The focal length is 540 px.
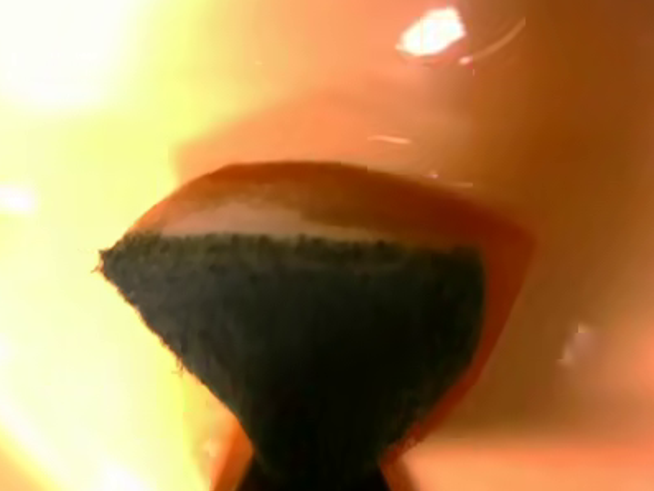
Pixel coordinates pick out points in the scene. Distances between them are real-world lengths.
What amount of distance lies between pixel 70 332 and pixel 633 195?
0.364 ft

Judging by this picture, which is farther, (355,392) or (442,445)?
(442,445)

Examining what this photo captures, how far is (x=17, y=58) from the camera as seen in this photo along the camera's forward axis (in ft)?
0.298

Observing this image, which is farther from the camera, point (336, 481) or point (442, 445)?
point (442, 445)

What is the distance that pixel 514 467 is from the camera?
103 mm

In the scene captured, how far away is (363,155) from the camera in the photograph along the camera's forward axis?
85 millimetres

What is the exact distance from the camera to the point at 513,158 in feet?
0.265

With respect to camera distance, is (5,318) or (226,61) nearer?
(226,61)

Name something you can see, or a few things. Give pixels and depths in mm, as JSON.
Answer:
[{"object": "dark sponge", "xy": [298, 335], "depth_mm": 79}]

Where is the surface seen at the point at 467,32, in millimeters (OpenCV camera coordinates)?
(19, -29, 74)

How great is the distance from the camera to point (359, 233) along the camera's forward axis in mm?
81

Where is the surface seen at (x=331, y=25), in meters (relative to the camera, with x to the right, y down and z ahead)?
(0.001, -0.032, 0.078)

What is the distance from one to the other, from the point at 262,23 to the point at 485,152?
0.038 metres

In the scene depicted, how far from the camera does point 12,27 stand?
0.291 ft

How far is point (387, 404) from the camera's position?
81 millimetres

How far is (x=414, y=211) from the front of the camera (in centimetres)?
8.6

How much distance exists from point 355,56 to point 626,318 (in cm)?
5.9

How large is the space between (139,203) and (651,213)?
0.273ft
